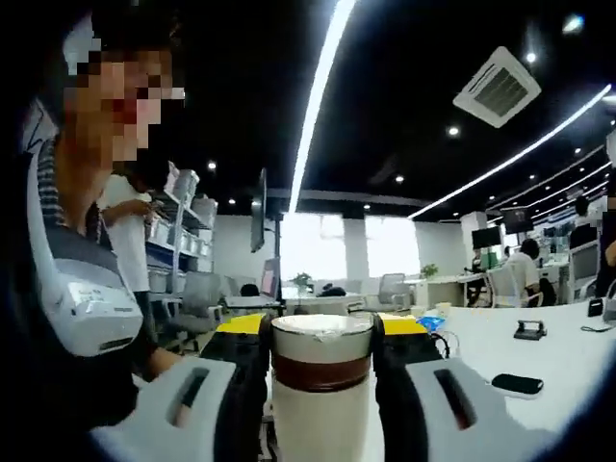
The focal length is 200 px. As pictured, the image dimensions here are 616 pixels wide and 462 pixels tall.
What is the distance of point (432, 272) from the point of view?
12.224 ft

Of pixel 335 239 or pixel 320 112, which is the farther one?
pixel 335 239

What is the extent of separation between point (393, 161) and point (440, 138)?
975 millimetres

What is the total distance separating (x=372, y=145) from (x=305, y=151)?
1.092 metres

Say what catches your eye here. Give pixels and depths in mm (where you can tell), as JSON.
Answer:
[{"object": "white cylindrical cup lid", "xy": [320, 339], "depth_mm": 82}, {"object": "brown band", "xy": [320, 372]}]

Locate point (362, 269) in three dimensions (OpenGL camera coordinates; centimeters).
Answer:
(109.9, -102.5, -479.4)

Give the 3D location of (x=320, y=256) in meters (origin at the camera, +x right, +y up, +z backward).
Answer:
(0.067, -0.698, -4.762)

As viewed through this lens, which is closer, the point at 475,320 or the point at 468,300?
the point at 475,320

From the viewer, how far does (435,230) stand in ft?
17.132

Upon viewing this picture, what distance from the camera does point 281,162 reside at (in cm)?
331.9

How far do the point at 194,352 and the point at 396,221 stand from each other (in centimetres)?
538.6

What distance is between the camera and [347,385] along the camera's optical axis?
7.9 cm

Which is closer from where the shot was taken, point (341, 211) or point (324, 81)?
point (324, 81)

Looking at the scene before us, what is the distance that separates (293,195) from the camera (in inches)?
159.43

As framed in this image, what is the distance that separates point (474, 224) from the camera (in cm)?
439.0

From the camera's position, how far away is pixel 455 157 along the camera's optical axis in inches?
115.51

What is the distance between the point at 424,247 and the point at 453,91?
13.986ft

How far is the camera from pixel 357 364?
0.273ft
